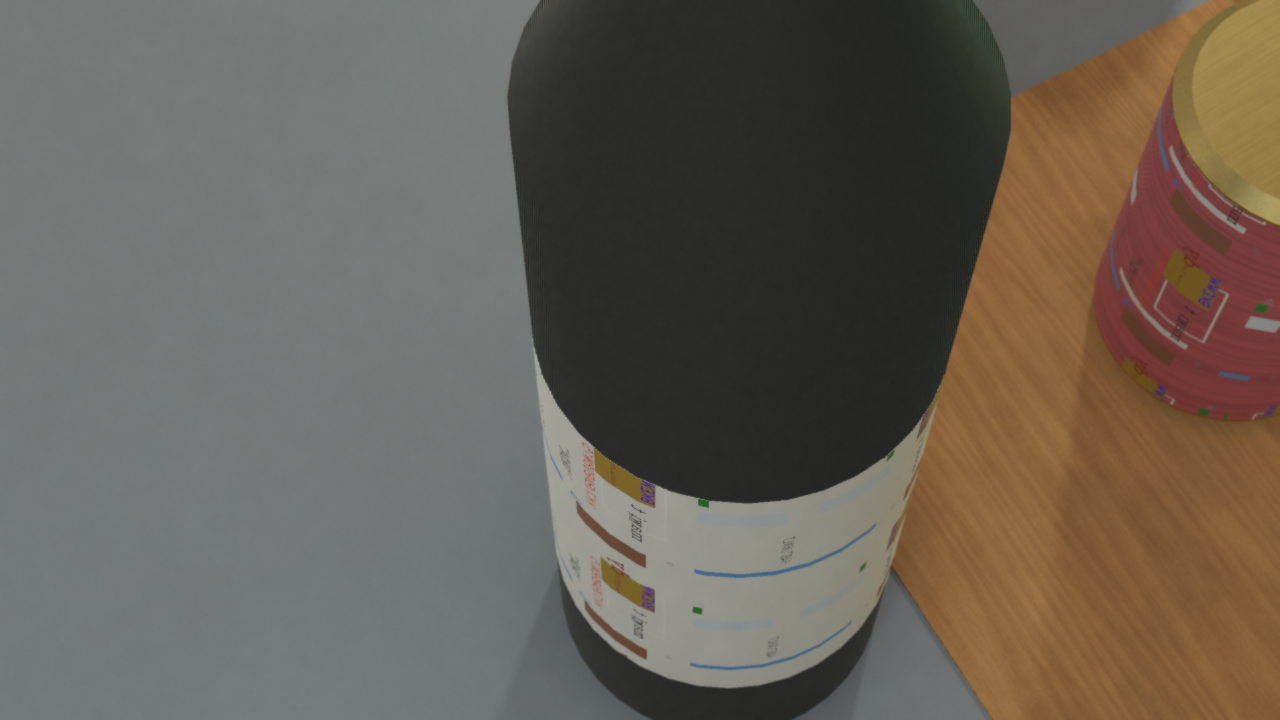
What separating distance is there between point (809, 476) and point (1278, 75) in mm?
191

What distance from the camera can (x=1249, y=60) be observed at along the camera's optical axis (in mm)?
506

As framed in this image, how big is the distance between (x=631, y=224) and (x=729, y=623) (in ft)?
0.517

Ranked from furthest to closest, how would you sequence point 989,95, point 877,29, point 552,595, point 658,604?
point 552,595 → point 658,604 → point 989,95 → point 877,29

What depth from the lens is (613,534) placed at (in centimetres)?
44.1

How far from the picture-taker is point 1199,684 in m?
0.546

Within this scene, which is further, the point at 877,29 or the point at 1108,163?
the point at 1108,163

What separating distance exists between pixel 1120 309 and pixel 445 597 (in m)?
0.205

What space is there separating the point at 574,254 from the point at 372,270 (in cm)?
27.3

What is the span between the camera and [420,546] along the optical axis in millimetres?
566

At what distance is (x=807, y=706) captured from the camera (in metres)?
0.538

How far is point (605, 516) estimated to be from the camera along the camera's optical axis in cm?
43.5

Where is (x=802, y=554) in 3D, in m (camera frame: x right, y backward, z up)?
(0.035, -0.432, -0.041)

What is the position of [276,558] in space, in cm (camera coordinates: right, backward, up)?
(-10.1, -56.5, -5.5)

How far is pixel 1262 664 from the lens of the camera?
0.548m

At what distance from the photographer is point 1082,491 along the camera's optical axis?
0.572 metres

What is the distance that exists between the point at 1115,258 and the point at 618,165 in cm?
27.6

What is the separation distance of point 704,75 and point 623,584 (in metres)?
0.180

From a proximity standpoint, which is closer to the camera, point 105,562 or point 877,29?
point 877,29

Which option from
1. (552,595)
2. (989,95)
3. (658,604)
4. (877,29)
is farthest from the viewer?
(552,595)

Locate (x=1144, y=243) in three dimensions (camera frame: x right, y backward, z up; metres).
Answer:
(0.135, -0.540, 0.031)

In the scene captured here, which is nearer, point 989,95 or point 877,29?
point 877,29

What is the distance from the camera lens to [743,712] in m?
0.524
